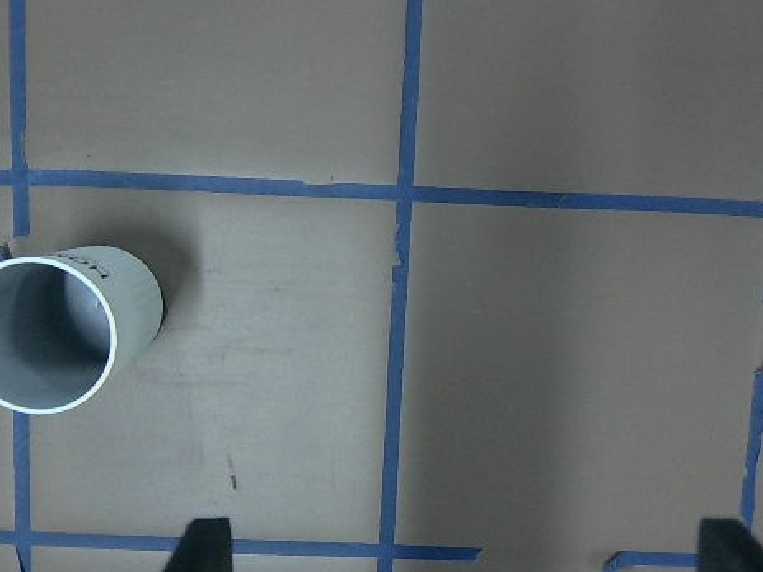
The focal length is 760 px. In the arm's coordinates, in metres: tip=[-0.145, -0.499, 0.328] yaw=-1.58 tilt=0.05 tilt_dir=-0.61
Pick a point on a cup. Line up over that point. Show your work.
Cup: pixel (42, 325)
Spot straight below the gripper: (408, 316)
Gap right in the image ≈ -0.229 m
Gap up in the image ≈ 0.002 m
Image right, in the arm's axes = (cos(yaw), sin(yaw)) = (cos(-1.58), sin(-1.58)) = (-0.009, -1.000)
Image up, in the arm's axes = (-sin(yaw), cos(yaw)) = (1.000, -0.009)
Move = gap right × image right + gap up × image up = -0.229 × (-0.009, -1.000) + 0.002 × (1.000, -0.009) = (0.004, 0.229) m
Target = tip + move = (-0.145, -0.499) + (0.004, 0.229) = (-0.141, -0.270) m
Distance to move = √(0.004² + 0.229²) = 0.229 m
Lined up already (within 0.02 m)? 0.229 ≥ 0.02, so no
